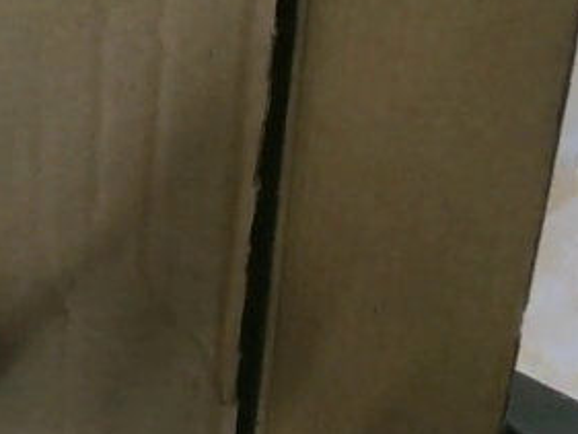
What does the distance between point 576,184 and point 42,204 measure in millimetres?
158

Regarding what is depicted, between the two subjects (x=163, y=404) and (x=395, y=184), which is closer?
(x=395, y=184)

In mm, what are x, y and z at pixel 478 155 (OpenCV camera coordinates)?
(19, -7, 96)

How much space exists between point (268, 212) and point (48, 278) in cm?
3.2

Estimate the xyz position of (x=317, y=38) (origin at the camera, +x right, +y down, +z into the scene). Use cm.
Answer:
(0.3, -2.1, 10.6)

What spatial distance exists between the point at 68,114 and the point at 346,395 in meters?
0.050

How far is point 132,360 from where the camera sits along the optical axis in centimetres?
12.6

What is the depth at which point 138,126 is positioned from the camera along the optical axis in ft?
0.373

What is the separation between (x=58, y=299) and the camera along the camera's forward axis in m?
0.122

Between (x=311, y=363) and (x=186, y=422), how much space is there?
26 millimetres

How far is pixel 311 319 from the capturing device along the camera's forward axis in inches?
4.52

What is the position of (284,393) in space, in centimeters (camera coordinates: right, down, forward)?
(-0.1, 2.4, 12.2)

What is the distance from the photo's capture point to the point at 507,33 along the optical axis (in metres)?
0.092

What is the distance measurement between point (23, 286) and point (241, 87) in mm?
41

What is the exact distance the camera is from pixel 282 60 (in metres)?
0.116

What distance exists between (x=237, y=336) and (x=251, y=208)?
20mm

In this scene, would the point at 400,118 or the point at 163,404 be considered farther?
the point at 163,404

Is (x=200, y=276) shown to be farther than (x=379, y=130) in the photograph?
Yes

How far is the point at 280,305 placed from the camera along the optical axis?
12.2 centimetres

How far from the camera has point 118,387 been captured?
128 millimetres

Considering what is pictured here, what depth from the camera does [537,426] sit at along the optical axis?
9.3 cm
